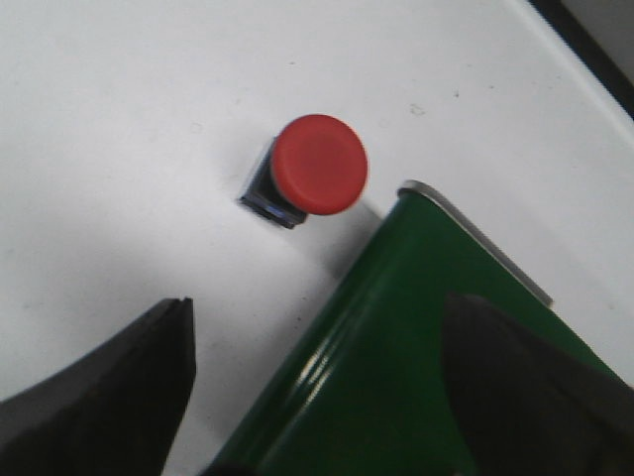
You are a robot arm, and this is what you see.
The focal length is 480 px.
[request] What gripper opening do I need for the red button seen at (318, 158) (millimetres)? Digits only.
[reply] 37
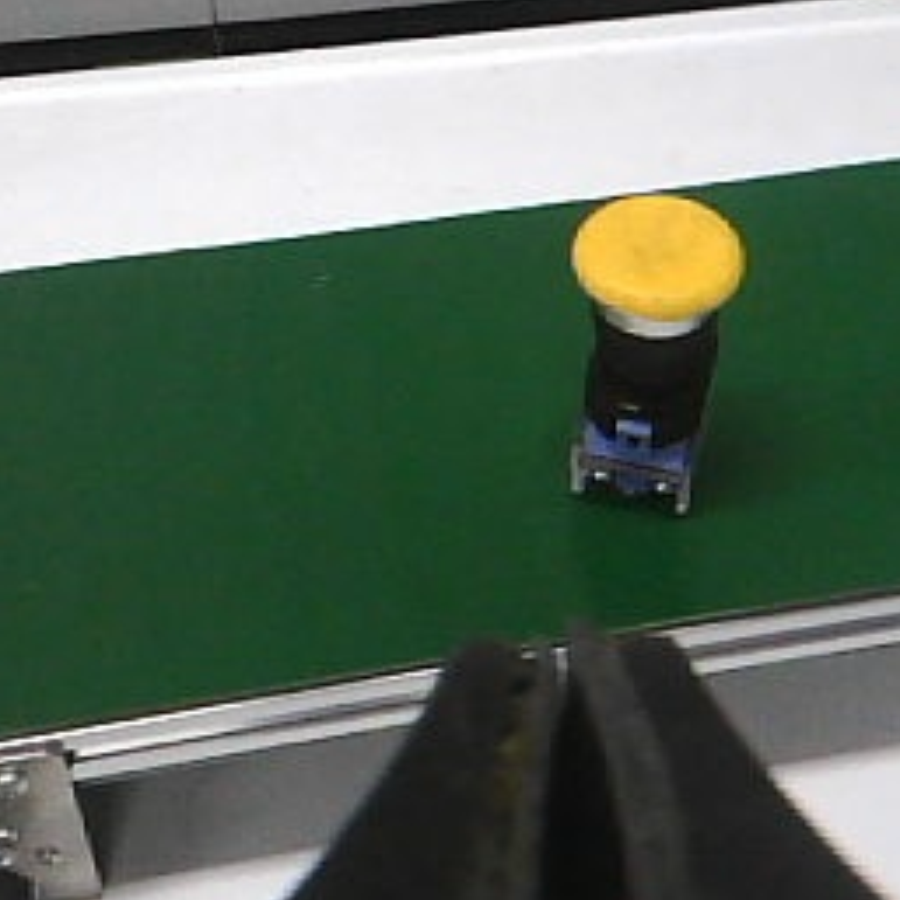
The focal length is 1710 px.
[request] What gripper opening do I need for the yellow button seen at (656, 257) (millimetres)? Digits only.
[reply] 36
